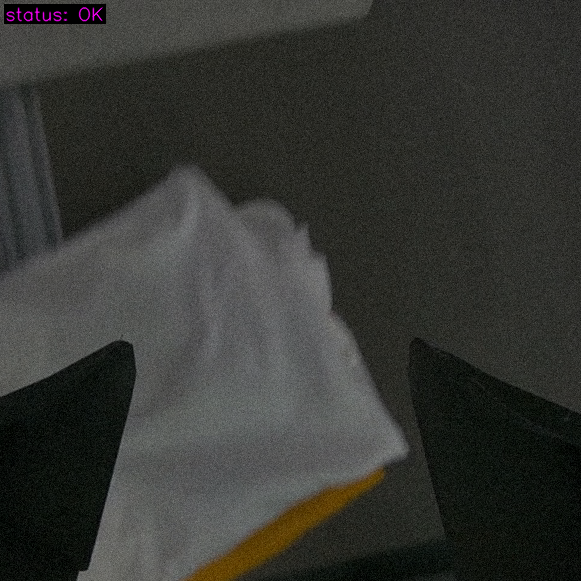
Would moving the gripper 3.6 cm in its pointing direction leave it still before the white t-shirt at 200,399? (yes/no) yes
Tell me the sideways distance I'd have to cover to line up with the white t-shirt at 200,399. left by 4.1 cm
